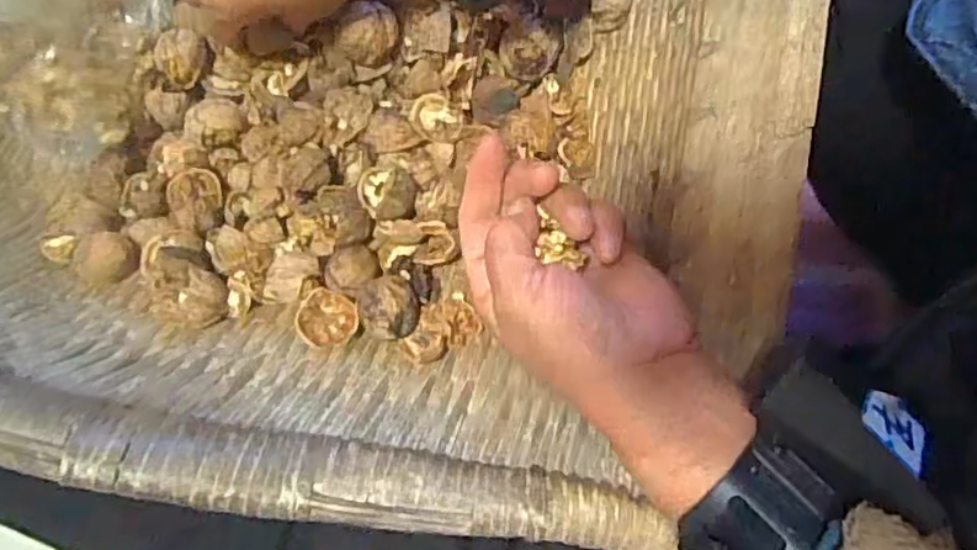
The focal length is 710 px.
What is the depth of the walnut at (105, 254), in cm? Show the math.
Edges: (72, 258), (139, 258)
True size ≈ 3.8 cm
Size in pixels = 139 − 72 = 67 px
Depth = focal length × true size / size in pixels = 710 × 3.8 / 67 = 40.3 cm
